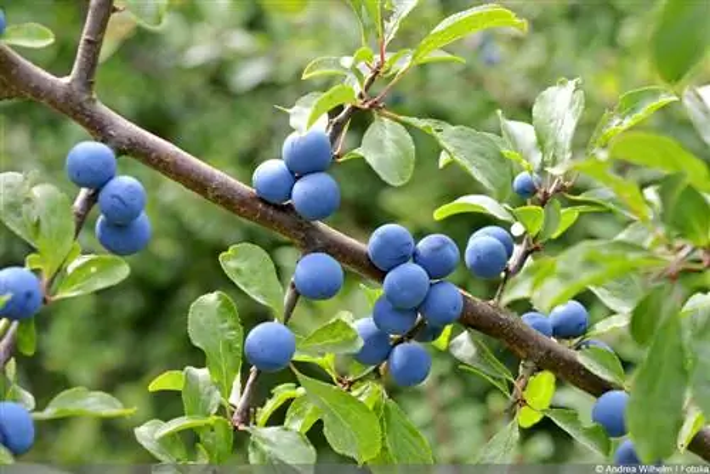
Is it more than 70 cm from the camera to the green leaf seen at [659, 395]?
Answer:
no
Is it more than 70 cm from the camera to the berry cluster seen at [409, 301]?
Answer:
no
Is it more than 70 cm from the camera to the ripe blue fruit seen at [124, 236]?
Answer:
no
